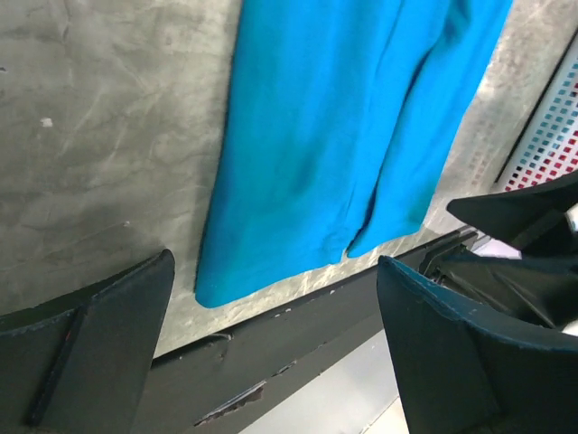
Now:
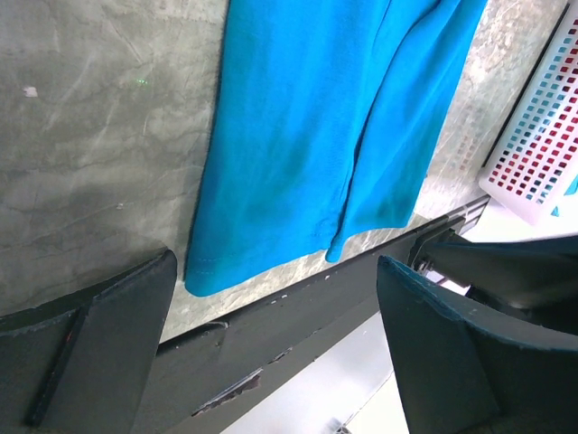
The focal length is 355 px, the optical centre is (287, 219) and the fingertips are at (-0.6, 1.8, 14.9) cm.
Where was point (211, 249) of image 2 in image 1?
[219, 263]
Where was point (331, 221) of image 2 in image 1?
[339, 235]
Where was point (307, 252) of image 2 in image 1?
[314, 266]
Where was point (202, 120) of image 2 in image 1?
[206, 144]
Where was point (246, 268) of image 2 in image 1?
[253, 282]
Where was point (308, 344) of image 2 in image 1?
[313, 357]
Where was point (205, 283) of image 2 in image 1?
[213, 295]
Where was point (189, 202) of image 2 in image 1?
[193, 220]
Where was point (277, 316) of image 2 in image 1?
[281, 330]
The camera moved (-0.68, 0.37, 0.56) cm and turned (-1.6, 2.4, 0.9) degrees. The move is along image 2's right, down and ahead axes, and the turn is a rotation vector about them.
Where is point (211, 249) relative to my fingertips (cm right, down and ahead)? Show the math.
In image 1: (219, 263)
Lens distortion: small
Corrected for the turn = (219, 263) rotated by (1.6, -2.4, -0.9) degrees = (204, 254)
Disparity in x = 204 - 211 = -7 px, too small to triangulate
Depth ≈ 15.6 cm
Right of the camera = (x - centre x) × depth / focal length = (211 - 287) × 15.6 / 355 = -3.3 cm
Down from the camera = (y - centre y) × depth / focal length = (249 - 219) × 15.6 / 355 = 1.3 cm
Offset = (right, down, depth) - fingertips = (-3.3, 1.3, 15.6) - (-0.6, 1.8, 14.9) = (-2.7, -0.5, 0.7) cm
Would the fingertips close on that exact spot? maybe
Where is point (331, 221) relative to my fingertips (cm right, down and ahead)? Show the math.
In image 1: (339, 235)
Lens distortion: small
Corrected for the turn = (339, 235) rotated by (1.6, -2.4, -0.9) degrees = (324, 224)
Disparity in x = 324 - 331 = -7 px, too small to triangulate
Depth ≈ 22.7 cm
Right of the camera = (x - centre x) × depth / focal length = (331 - 287) × 22.7 / 355 = 2.8 cm
Down from the camera = (y - centre y) × depth / focal length = (221 - 219) × 22.7 / 355 = 0.1 cm
Offset = (right, down, depth) - fingertips = (2.8, 0.1, 22.7) - (-0.6, 1.8, 14.9) = (3.4, -1.7, 7.8) cm
Would the fingertips close on that exact spot? no
